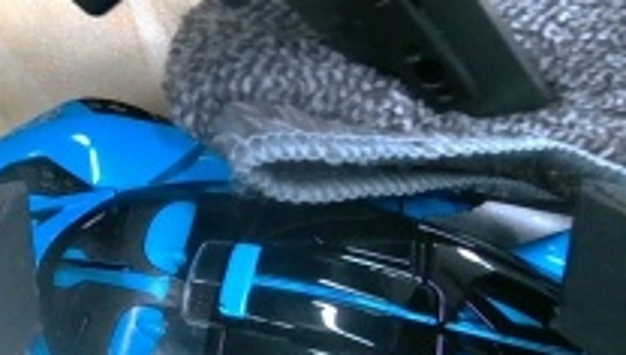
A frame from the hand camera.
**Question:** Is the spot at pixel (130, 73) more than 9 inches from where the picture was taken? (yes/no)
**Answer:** No.

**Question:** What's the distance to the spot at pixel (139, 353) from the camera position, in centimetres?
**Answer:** 9.5 centimetres.

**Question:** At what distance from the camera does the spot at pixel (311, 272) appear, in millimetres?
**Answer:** 95 millimetres.

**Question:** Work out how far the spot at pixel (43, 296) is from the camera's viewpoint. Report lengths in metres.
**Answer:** 0.099 metres.

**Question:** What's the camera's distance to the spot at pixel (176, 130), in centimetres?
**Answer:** 11.8 centimetres.

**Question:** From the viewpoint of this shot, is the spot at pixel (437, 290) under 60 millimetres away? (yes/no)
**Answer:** No.

